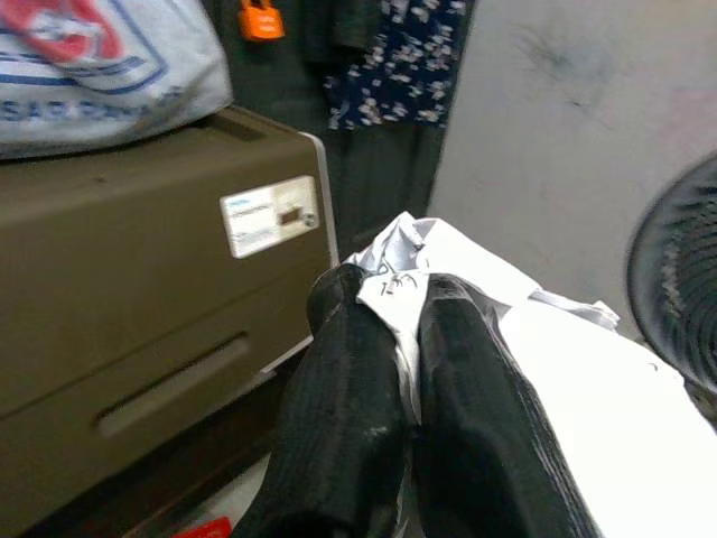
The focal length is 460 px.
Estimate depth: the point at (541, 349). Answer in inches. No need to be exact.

3 inches

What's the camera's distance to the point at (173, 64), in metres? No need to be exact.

0.39 metres

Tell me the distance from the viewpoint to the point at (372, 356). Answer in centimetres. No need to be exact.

6 centimetres

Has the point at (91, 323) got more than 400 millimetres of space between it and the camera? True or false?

False

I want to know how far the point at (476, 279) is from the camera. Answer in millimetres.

96 millimetres

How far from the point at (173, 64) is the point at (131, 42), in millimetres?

38 millimetres

